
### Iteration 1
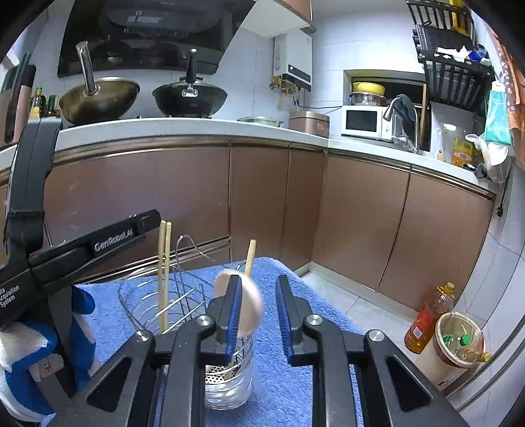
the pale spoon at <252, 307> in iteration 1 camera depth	12 cm

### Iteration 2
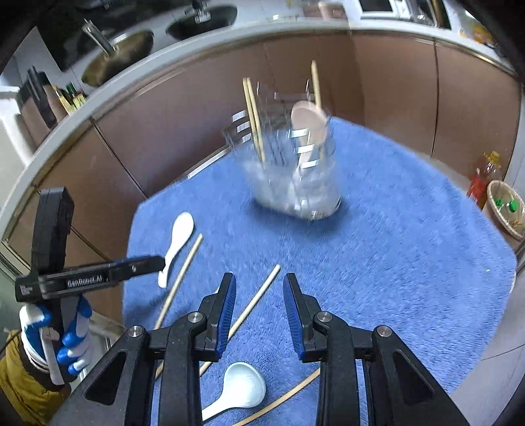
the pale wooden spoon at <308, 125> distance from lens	19 cm
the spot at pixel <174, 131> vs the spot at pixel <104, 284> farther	The spot at pixel <174, 131>
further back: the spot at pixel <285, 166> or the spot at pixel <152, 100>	The spot at pixel <152, 100>
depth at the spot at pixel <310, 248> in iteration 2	25 cm
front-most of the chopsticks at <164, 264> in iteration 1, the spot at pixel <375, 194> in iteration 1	The chopsticks at <164, 264> in iteration 1

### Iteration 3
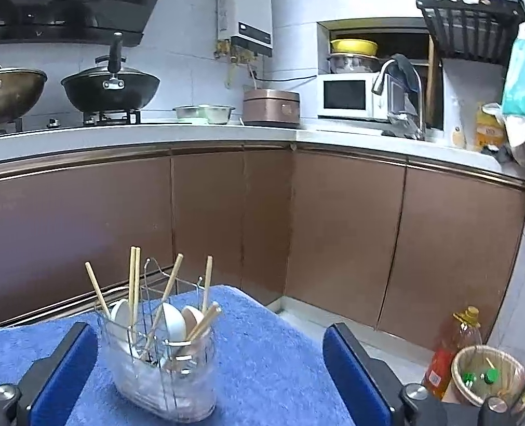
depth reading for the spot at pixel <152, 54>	127 cm
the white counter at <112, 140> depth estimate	63 cm
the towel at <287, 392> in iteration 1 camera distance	18 cm
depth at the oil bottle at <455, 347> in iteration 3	81 cm
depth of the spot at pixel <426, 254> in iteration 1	70 cm
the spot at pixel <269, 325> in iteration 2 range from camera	20 cm
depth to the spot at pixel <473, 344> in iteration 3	78 cm
